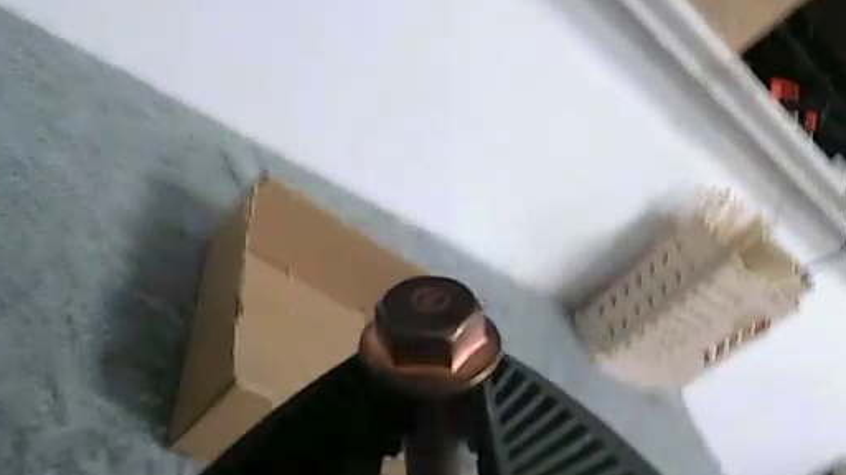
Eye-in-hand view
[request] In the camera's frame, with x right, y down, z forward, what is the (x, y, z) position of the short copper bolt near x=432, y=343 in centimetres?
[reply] (-0.4, 1.5, 11.6)
